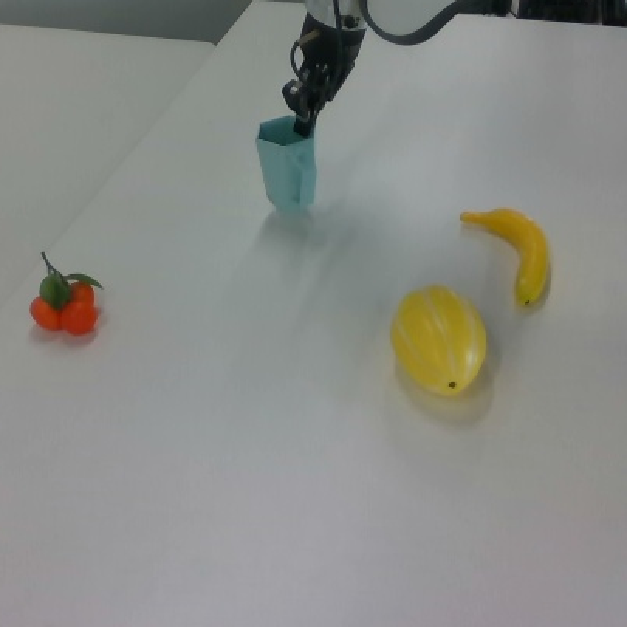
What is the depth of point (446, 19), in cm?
93.8
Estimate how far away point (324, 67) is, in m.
1.152
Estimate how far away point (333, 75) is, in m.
1.178
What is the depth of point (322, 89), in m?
1.172
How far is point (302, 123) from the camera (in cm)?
122.0
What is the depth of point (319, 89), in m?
1.170
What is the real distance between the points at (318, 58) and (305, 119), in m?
0.108
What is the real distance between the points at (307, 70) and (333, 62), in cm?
3.6
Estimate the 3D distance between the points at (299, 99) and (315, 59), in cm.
5.1
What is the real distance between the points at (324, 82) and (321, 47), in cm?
5.7
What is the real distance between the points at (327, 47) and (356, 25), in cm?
4.5
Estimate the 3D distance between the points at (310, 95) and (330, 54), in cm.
7.9
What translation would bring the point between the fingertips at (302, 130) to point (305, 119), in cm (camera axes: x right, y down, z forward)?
0.1, -1.0, -3.2
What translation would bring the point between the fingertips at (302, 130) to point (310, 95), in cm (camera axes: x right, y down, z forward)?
0.3, -3.7, -5.9
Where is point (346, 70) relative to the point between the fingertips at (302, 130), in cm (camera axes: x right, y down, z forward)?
5.1, -7.2, -3.8
